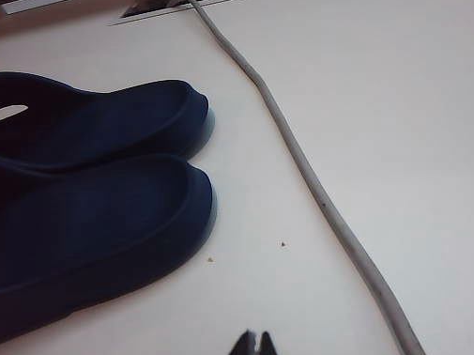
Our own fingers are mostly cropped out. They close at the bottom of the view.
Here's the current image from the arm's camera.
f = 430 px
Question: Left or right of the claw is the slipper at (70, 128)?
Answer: left

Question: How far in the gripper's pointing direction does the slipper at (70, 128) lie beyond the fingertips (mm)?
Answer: 232 millimeters

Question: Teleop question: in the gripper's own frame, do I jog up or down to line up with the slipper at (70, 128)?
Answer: down

